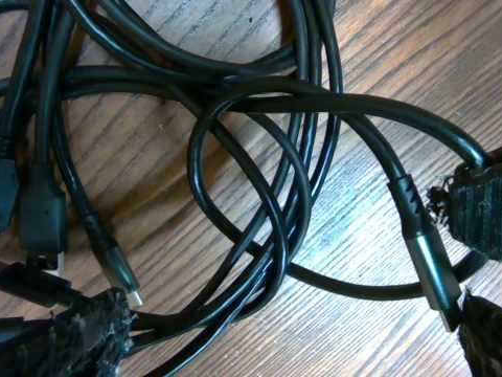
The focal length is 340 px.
**how far left-right is the plug at pixel (42,195) relative to the hand**
Left 93mm

**The plug at pixel (42,195): how far in front of the fingers, along the direction the hand points?**
38mm

